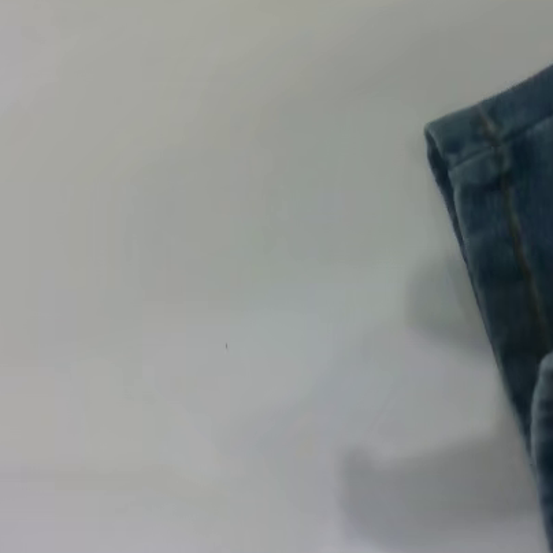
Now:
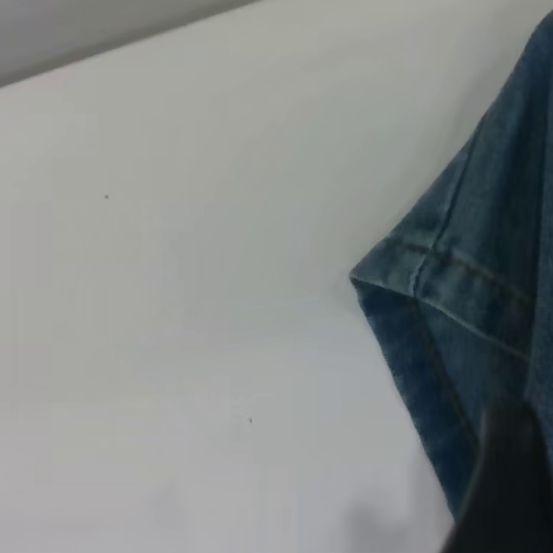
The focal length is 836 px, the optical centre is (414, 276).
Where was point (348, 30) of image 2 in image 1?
out of view
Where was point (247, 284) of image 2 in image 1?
[217, 197]
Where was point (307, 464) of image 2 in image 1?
[289, 380]
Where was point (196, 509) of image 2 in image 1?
[178, 430]
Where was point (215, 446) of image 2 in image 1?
[194, 366]
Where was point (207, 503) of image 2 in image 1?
[189, 422]
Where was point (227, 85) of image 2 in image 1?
out of view
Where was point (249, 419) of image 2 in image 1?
[228, 337]
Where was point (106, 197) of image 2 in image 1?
[63, 112]
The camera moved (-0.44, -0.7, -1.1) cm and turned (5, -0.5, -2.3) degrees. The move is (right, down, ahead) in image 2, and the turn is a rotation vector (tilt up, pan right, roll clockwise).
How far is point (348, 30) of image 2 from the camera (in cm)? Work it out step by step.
Same point in image 1: out of view, so can't triangulate
Estimated depth ~ 30.7 cm
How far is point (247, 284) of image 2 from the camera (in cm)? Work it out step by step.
Same point in image 1: (217, 197)
Lens distortion: small
Without the rotation = (217, 197) rotated by (-5, 0.5, 2.3) degrees = (227, 263)
Disparity in y = 263 - 284 = -21 px
Pixels from centre = 263 - 276 = -13 px
Depth = (focal length * move down - pixels from centre * move ahead) / disparity = (836 * (-0.7) - (-13) * (-1.1)) / (-21) = (-585.2 - 14.3) / (-21) = -599.5 / (-21) = 28.5 cm
